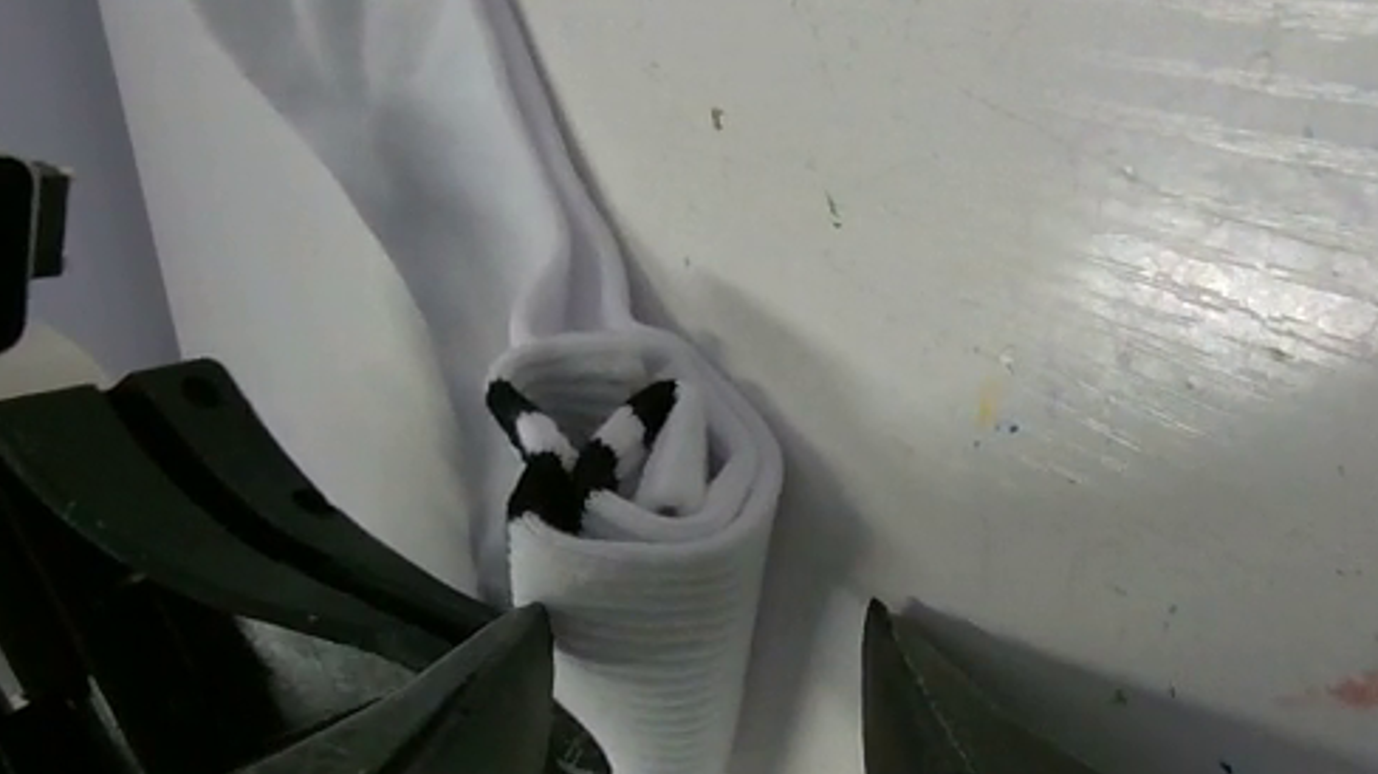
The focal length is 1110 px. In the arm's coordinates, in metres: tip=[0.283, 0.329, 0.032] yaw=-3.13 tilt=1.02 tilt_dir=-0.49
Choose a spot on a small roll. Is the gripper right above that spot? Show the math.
Small roll: pixel (650, 591)
Going straight down, the gripper lands at: (720, 630)
Error right in the picture: about -0.004 m
Error up in the picture: about 0.006 m
Picture right, in the arm's axes = (cos(yaw), sin(yaw)) = (cos(-3.13), sin(-3.13)) = (-1.000, -0.012)
Picture up, in the arm's axes = (-sin(yaw), cos(yaw)) = (0.012, -1.000)
Move = error right * picture right + error up * picture up = -0.004 * (-1.000, -0.012) + 0.006 * (0.012, -1.000) = (0.004, -0.006) m
Goal = tip + move = (0.283, 0.329) + (0.004, -0.006) = (0.287, 0.323) m
Distance to move = sqrt(0.004^2 + (-0.006)^2) = 0.007 m
Lined up (within 0.02 m)? 0.007 < 0.02, so yes
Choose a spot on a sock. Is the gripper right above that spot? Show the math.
Sock: pixel (396, 55)
Going straight down, the gripper lands at: (720, 630)
Error right in the picture: about -0.109 m
Error up in the picture: about 0.066 m
Picture right, in the arm's axes = (cos(yaw), sin(yaw)) = (cos(-3.13), sin(-3.13)) = (-1.000, -0.012)
Picture up, in the arm's axes = (-sin(yaw), cos(yaw)) = (0.012, -1.000)
Move = error right * picture right + error up * picture up = -0.109 * (-1.000, -0.012) + 0.066 * (0.012, -1.000) = (0.110, -0.065) m
Goal = tip + move = (0.283, 0.329) + (0.110, -0.065) = (0.393, 0.264) m
Distance to move = sqrt(0.110^2 + (-0.065)^2) = 0.128 m
Lined up (within 0.02 m)? 0.128 >= 0.02, so no
